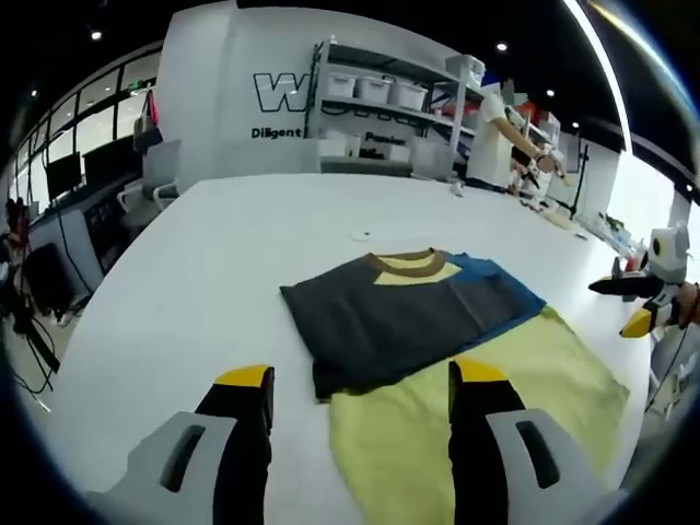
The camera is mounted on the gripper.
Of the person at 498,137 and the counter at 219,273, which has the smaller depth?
The counter is nearer.
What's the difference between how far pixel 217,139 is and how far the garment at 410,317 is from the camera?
150.9 cm more distance.
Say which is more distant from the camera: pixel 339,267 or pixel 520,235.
Pixel 520,235 is further.
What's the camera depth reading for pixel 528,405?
Roughly 13.9 cm from the viewpoint.
